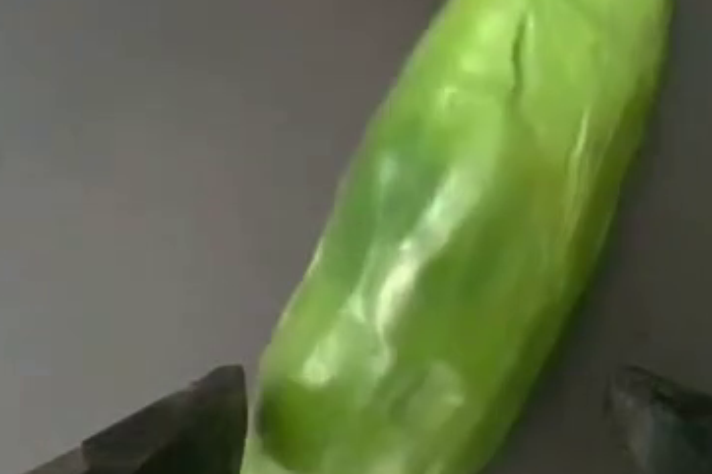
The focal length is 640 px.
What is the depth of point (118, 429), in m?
0.081
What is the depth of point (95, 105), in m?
0.154
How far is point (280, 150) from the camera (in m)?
0.147
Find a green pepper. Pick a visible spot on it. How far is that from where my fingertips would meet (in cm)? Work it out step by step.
Where the fingertips would meet: at (430, 406), depth ≈ 11.0 cm
Green pepper: at (455, 258), depth ≈ 10.1 cm
Forward = object depth - fingertip depth = 10.1 - 11.0 = -0.9 cm
Right of the fingertips ≈ 0.3 cm
Down from the fingertips ≈ -2.5 cm
Total distance = sqrt(forward^2 + right^2 + down^2) = sqrt((-0.9)^2 + 0.3^2 + (-2.5)^2) = 2.7 cm
